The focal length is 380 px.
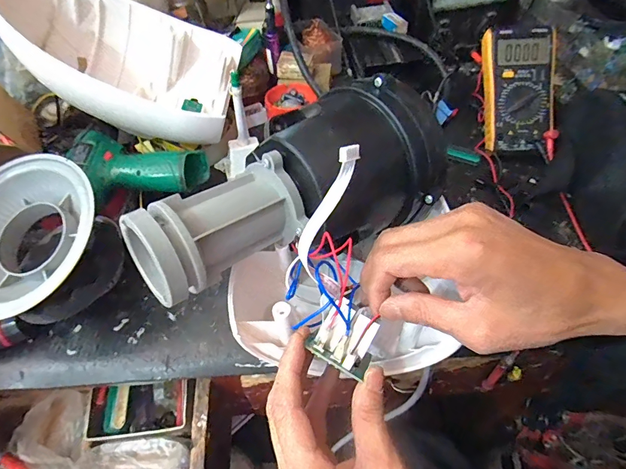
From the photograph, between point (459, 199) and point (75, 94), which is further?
point (459, 199)

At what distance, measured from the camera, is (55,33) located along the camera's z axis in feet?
1.526

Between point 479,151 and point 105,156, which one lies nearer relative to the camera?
point 105,156

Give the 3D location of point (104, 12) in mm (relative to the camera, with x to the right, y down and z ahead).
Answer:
(-263, -281, 485)

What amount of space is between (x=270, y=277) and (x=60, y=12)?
41.7 cm

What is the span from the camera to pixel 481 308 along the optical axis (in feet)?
0.749

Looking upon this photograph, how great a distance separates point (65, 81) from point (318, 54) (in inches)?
15.77

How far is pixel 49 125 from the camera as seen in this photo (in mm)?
523

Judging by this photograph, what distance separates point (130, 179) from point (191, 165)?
69mm

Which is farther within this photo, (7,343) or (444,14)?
(444,14)

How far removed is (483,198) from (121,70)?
19.88 inches

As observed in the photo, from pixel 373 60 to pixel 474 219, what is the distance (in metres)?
0.462

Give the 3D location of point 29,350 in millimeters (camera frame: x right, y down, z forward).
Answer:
(-278, 114, 377)

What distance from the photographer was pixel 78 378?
0.364 metres

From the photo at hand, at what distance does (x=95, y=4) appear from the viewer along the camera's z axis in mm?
478

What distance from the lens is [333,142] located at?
28.0cm

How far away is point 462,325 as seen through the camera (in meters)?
0.232

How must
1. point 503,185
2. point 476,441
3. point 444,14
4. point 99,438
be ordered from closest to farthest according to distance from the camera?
point 99,438 → point 503,185 → point 444,14 → point 476,441

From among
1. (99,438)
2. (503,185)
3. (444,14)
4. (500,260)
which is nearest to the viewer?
(500,260)

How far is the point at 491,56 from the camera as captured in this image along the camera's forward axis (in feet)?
1.652

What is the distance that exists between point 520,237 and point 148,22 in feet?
1.694

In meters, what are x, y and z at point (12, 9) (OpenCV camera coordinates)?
(-0.326, -0.245, 0.418)

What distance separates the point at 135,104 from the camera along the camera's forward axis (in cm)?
40.3
